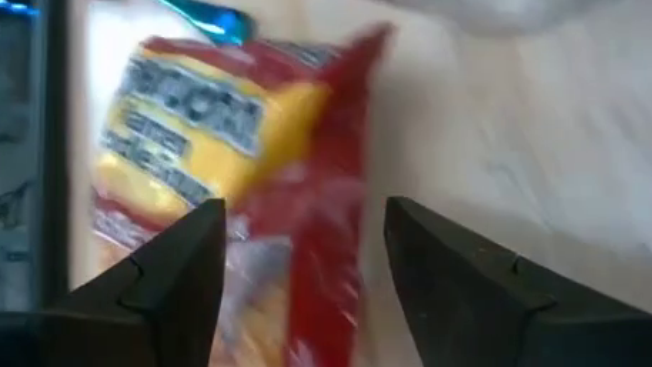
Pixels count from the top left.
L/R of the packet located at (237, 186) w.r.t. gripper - left
